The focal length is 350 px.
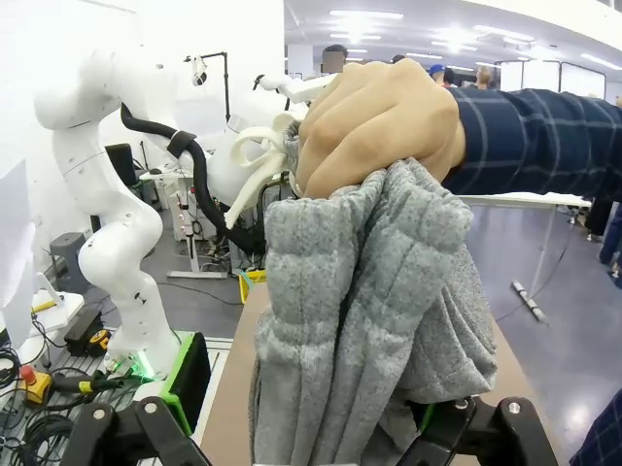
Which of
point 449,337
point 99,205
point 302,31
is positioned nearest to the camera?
point 449,337

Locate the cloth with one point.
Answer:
(350, 319)

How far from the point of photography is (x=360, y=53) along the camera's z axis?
518.5 cm

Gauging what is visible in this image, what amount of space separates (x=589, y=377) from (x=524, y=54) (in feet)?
17.433

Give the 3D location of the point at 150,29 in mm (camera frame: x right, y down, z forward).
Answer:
(-1797, -2397, 3160)

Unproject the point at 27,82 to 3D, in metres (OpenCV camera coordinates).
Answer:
(-2.202, -1.258, 1.891)

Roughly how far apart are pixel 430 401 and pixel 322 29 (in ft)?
19.298

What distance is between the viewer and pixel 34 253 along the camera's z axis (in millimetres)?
803

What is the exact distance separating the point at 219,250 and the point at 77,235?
4.170 feet

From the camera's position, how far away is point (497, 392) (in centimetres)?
54.2

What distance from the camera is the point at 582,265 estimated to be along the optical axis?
2.557m

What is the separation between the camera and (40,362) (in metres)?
0.696

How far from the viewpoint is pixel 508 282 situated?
7.977 ft

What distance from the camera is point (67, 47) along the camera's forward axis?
2.265m

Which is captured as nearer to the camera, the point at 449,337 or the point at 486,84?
the point at 449,337

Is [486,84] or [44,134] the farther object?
[486,84]

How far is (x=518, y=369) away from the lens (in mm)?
586

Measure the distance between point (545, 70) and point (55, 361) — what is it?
598.4cm
